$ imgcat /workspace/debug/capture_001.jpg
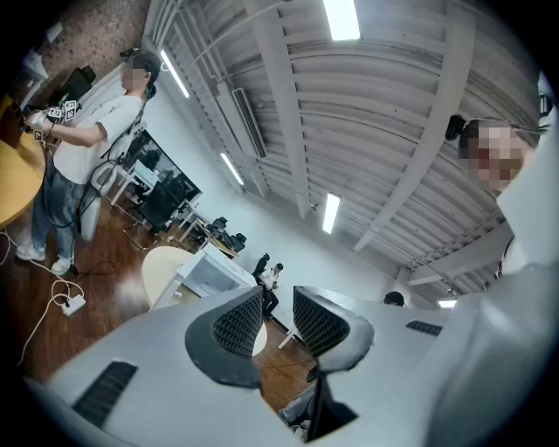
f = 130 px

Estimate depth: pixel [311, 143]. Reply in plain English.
Close to 1.99 m.
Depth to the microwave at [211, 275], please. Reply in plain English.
It's roughly 0.86 m from the lens.
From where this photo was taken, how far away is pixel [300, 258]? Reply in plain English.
About 3.44 m.
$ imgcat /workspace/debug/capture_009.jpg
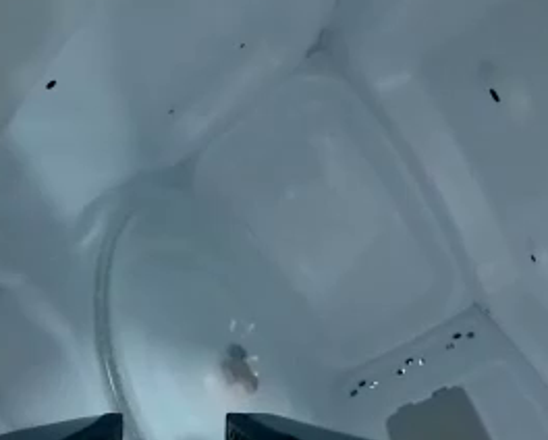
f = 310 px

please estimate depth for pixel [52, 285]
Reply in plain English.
That's 0.10 m.
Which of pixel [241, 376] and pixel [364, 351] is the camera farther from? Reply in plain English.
I'd go with pixel [364, 351].
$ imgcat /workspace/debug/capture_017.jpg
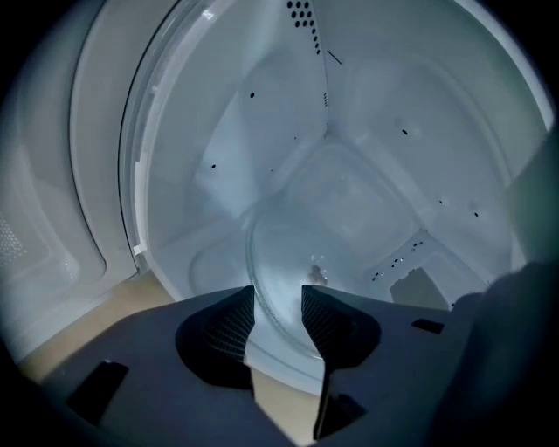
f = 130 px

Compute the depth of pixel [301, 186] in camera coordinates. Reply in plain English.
Around 0.24 m.
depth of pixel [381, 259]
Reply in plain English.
That's 0.21 m.
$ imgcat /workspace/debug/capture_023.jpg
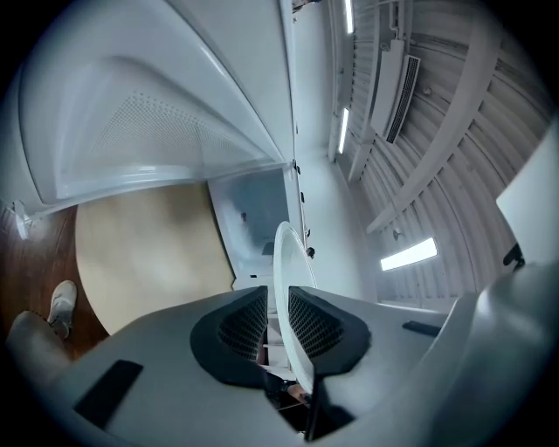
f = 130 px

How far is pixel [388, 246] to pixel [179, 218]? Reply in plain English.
My estimate is 3.54 m.
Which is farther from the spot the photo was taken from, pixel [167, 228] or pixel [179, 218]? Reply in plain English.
Pixel [179, 218] is farther.
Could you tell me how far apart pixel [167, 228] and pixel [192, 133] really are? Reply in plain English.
It comes to 0.21 m.
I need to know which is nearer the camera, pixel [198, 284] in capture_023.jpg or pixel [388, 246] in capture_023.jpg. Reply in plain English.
Pretty sure it's pixel [198, 284] in capture_023.jpg.
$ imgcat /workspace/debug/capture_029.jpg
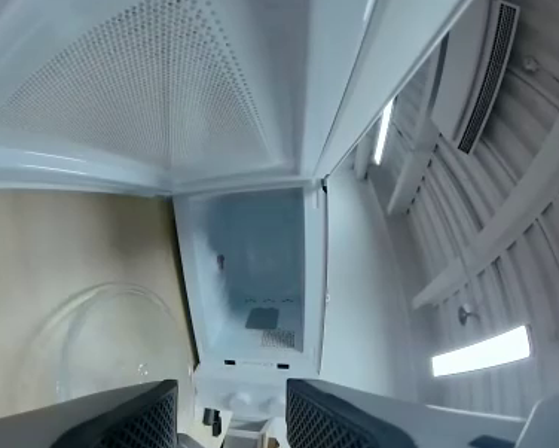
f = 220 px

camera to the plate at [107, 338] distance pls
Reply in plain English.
Roughly 0.18 m.
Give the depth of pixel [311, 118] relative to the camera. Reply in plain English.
Its depth is about 0.13 m.
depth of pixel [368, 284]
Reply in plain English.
It's about 3.22 m away.
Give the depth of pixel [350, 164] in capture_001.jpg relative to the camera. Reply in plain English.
I'd say 1.82 m.
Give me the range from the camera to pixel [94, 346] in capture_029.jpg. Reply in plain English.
I'd say 0.16 m.
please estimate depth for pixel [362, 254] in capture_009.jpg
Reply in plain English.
Close to 0.27 m.
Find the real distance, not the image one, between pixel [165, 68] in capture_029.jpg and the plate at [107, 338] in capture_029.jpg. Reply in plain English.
roughly 0.26 m
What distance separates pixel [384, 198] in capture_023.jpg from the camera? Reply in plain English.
Estimated at 2.46 m.
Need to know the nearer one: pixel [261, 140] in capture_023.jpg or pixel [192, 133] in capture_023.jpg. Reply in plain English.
Pixel [192, 133] in capture_023.jpg is nearer the lens.
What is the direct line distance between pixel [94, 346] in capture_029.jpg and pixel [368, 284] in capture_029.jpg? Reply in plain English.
Around 3.50 m.
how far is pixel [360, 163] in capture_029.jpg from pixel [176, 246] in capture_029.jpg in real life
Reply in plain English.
Just about 4.65 m.
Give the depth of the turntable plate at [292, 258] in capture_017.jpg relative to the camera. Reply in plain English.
I'd say 0.18 m.
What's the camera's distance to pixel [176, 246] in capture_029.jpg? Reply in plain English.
The camera is 0.37 m from pixel [176, 246] in capture_029.jpg.
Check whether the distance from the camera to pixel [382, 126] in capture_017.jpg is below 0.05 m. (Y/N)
N.
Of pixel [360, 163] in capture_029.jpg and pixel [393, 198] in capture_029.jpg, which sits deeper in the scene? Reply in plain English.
Pixel [360, 163] in capture_029.jpg, by depth.
